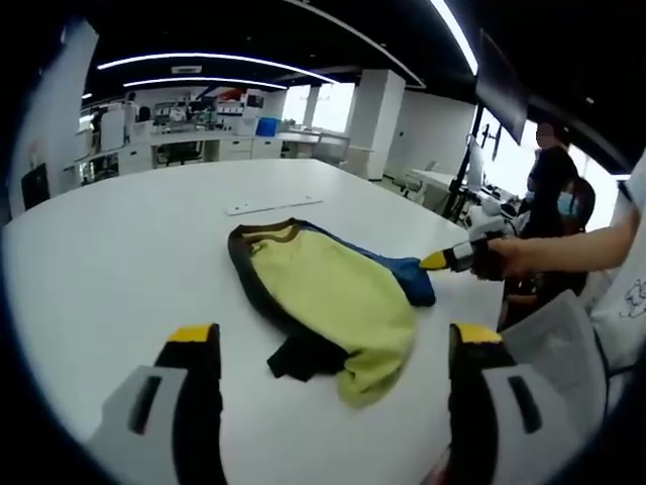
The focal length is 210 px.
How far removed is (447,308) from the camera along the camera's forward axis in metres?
0.330

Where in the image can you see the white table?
(121, 254)

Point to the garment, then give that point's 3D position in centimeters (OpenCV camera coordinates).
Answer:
(328, 293), at (-0.5, 7.6, 28.0)

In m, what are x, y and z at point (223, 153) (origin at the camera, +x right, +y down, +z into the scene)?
(-1.218, -0.936, 2.024)

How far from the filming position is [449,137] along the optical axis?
4074 mm

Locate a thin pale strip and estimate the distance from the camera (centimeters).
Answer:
(273, 204), 55.9 centimeters

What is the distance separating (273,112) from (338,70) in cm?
302.8

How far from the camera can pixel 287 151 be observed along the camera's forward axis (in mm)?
3245

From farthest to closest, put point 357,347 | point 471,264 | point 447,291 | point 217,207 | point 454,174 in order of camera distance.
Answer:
point 454,174, point 217,207, point 447,291, point 471,264, point 357,347

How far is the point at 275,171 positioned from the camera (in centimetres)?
87.2

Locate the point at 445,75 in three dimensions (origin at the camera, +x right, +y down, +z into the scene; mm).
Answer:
(2428, -3470, 3087)

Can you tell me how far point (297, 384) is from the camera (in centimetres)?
18.3

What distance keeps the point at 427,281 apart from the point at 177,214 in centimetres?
55.8

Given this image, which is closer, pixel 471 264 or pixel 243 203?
pixel 471 264

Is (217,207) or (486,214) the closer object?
(486,214)

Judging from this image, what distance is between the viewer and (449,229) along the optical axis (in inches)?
27.31

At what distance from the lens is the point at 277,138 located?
240.5cm

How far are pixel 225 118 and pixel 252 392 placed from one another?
6.477m

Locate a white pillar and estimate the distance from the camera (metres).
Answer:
(373, 126), 4.052 metres

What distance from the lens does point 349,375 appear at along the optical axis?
7.36 inches

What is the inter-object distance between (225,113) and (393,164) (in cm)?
503.1
